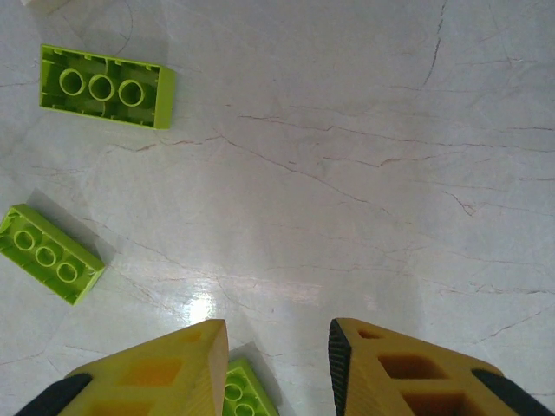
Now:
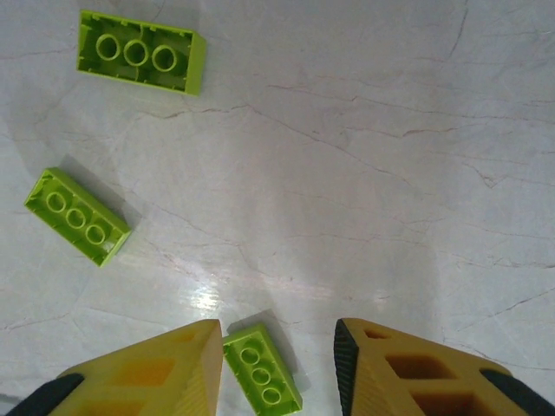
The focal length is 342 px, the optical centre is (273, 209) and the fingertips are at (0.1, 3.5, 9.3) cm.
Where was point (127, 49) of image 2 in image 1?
[92, 84]
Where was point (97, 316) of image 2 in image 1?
[73, 354]
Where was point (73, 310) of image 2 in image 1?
[47, 349]
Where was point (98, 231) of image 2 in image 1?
[70, 269]
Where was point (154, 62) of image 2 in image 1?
[121, 97]
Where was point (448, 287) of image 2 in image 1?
[432, 315]
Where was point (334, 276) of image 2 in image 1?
[316, 306]
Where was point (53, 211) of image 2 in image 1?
[21, 249]
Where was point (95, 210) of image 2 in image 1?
[66, 247]
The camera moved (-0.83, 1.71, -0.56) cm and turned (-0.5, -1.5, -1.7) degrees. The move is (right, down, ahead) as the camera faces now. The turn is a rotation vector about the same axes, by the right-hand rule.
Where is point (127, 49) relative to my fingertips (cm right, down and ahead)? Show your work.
Same point in image 1: (92, 84)
Lens distortion: small
Corrected for the turn = (92, 84) rotated by (0.5, 1.5, 1.7) degrees = (107, 77)
Disparity in y = 77 - 49 = 28 px
Pixels from centre = 77 - 209 = -132 px
Depth = (focal length × move down - pixels from centre × move ahead) / disparity = (342 × 1.71 - (-132) × (-0.56)) / 28 = (584.82 - 73.92) / 28 = 510.9 / 28 = 18.2 cm
Right of the camera = (x - centre x) × depth / focal length = (127 - 273) × 18.2 / 342 = -7.8 cm
Down from the camera = (y - centre y) × depth / focal length = (49 - 209) × 18.2 / 342 = -8.5 cm
From the fingertips = (right, down, depth) - fingertips = (-7.8, -8.5, 18.2) - (0.1, 3.5, 9.3) = (-7.9, -12.0, 8.9) cm
Between the fingers? no
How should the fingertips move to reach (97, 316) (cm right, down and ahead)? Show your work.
Same point in image 1: (73, 354)
Lens distortion: small
Corrected for the turn = (73, 354) rotated by (0.5, 1.5, 1.7) degrees = (81, 343)
Disparity in y = 343 - 316 = 27 px
Pixels from centre = 343 - 209 = 134 px
Depth = (focal length × move down - pixels from centre × move ahead) / disparity = (342 × 1.71 - 134 × (-0.56)) / 27 = (584.82 - (-75.04)) / 27 = 659.86 / 27 = 24.4 cm
Right of the camera ≈ -12.7 cm
Down from the camera ≈ 7.8 cm
From the fingertips = (right, down, depth) - fingertips = (-12.7, 7.8, 24.4) - (0.1, 3.5, 9.3) = (-12.8, 4.3, 15.1) cm
Between the fingers? no
